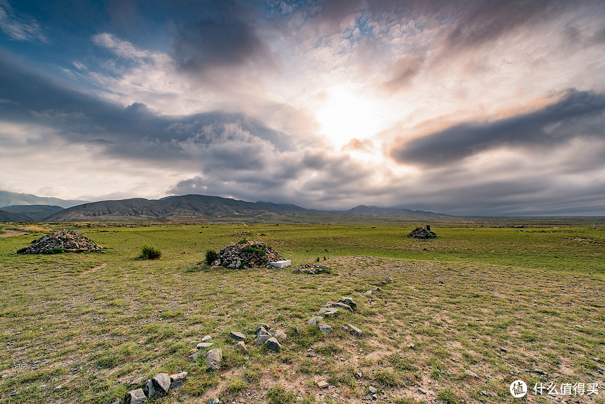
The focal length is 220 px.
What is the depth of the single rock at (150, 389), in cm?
451.2
